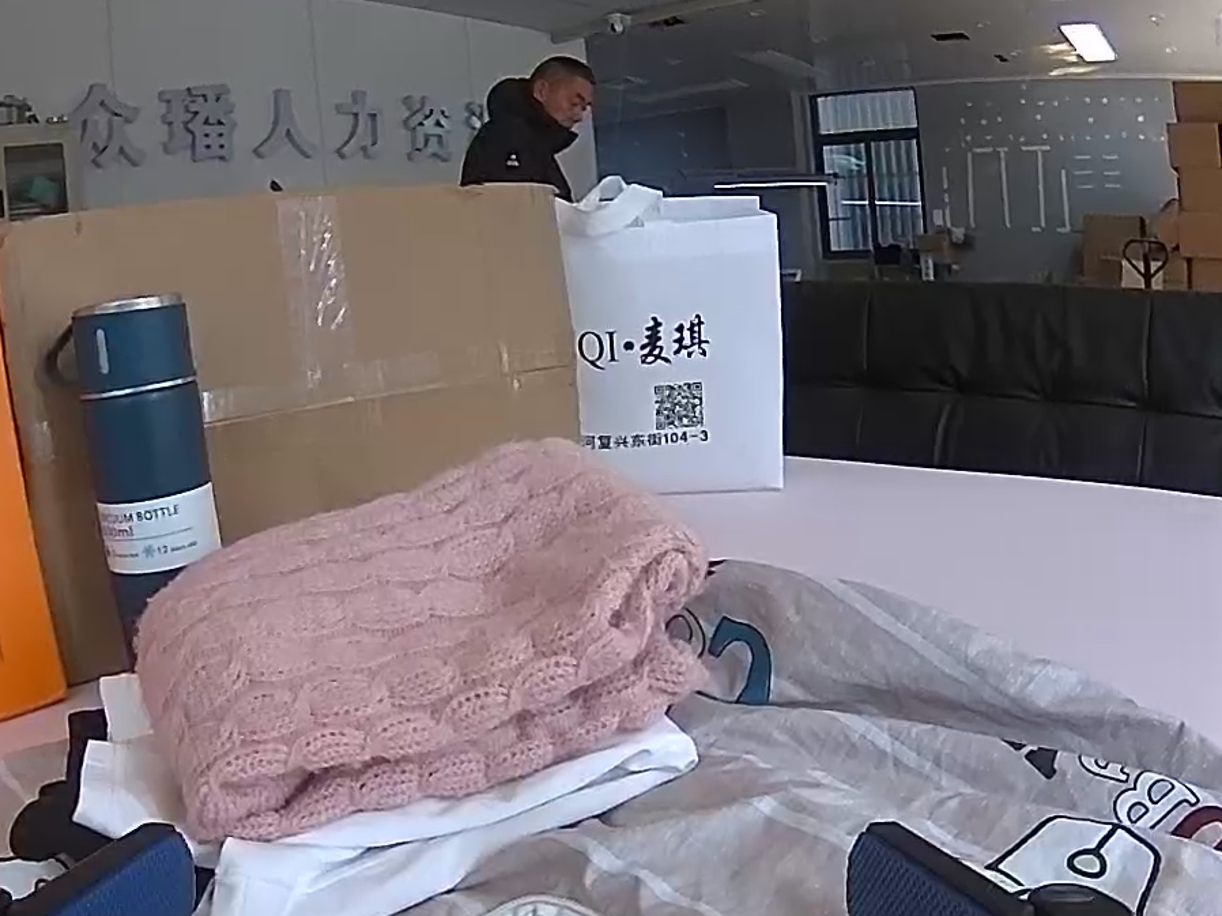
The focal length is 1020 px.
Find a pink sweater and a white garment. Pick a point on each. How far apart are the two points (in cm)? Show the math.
Pink sweater: at (461, 632), depth ≈ 37.2 cm
White garment: at (279, 896), depth ≈ 31.2 cm
Difference in the image plane ≈ 10.1 cm
Depth difference = 37.2 - 31.2 = 6.0 cm
Distance = √(difference in the image plane² + depth difference²) = √(10.1² + 6.0²) = 11.7 cm
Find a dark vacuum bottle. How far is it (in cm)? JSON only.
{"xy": [136, 380], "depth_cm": 49.4}
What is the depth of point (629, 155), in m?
6.26
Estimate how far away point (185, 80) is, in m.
4.14
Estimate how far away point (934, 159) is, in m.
5.83
